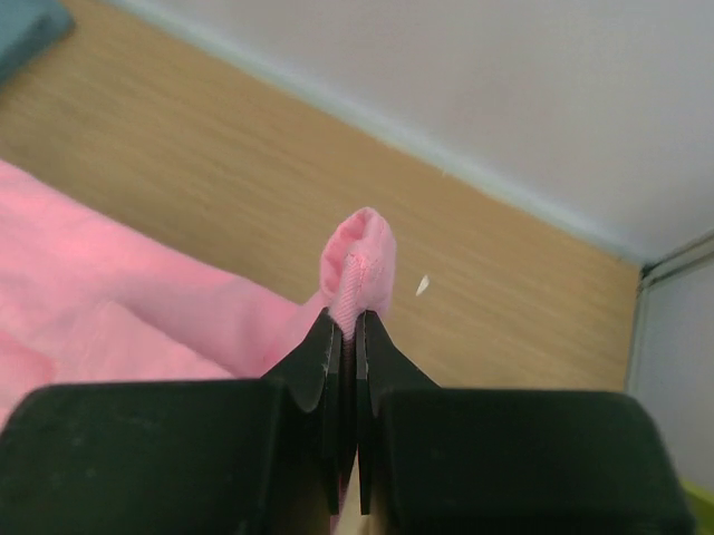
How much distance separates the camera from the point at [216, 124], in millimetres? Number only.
607
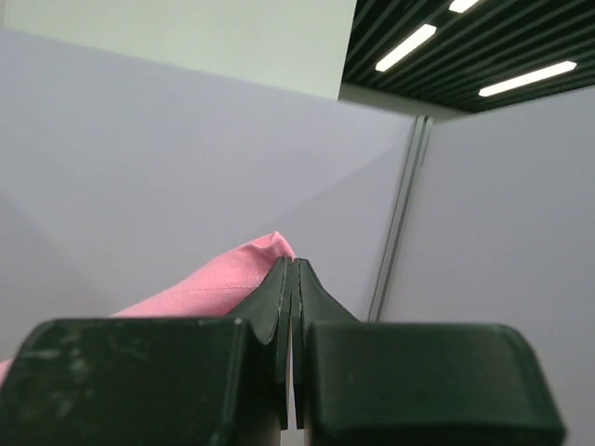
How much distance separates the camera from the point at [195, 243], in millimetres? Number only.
782
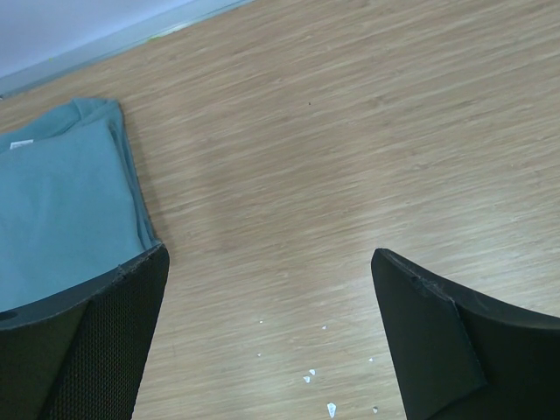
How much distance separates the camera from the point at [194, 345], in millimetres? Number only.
405
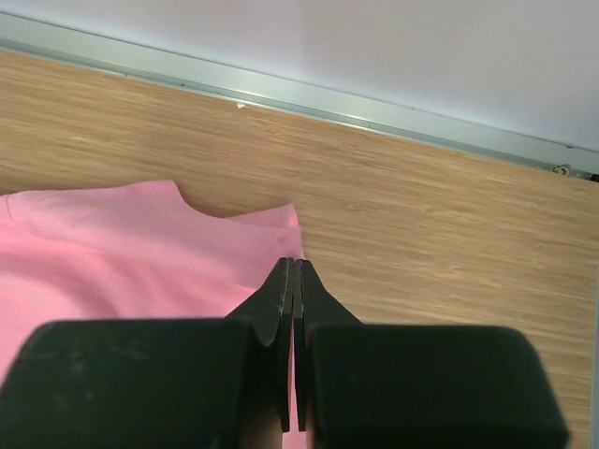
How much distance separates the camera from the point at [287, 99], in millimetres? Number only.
321
